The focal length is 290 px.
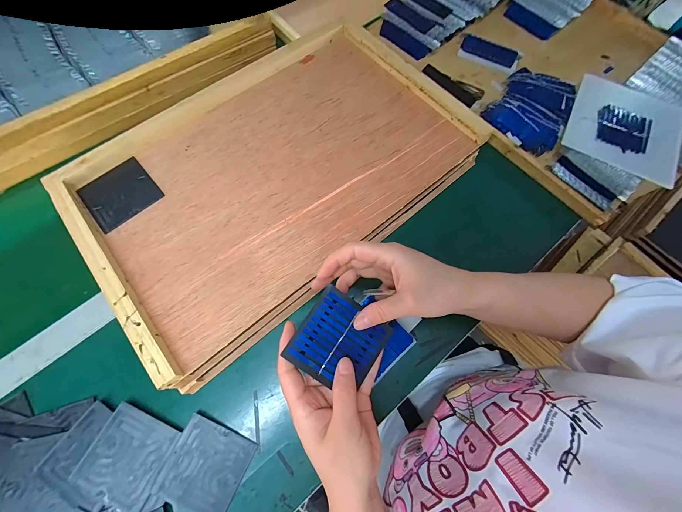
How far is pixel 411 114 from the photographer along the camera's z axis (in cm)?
40.3

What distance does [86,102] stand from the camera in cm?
39.6

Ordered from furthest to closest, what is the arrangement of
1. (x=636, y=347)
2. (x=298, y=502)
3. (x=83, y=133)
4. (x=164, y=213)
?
(x=83, y=133)
(x=164, y=213)
(x=298, y=502)
(x=636, y=347)

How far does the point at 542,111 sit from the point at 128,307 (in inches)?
23.56

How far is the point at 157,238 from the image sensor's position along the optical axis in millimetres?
340

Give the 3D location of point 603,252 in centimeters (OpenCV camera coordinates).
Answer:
(68.5, -0.9, 75.3)

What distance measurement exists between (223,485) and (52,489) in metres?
0.169

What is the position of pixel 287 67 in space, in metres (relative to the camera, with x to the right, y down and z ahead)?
(-0.081, -0.283, 0.433)

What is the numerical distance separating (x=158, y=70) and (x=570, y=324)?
2.025 feet

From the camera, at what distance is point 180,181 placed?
1.207ft

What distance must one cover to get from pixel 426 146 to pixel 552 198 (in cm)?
21.0

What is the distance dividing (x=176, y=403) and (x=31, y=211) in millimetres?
368

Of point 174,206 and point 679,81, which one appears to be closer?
point 174,206

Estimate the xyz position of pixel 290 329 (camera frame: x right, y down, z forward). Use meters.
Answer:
(-0.048, 0.069, 0.273)

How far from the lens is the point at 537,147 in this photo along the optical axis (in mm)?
431

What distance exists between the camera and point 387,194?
359 millimetres

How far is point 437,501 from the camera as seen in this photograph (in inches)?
9.62

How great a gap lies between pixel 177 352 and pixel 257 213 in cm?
17.4

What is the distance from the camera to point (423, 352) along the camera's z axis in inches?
13.99

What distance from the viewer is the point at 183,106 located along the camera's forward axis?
390 mm

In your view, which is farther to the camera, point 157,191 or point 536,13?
point 536,13

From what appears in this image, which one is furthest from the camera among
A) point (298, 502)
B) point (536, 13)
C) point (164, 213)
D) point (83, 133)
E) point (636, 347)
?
point (536, 13)

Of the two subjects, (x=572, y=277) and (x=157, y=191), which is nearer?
(x=572, y=277)
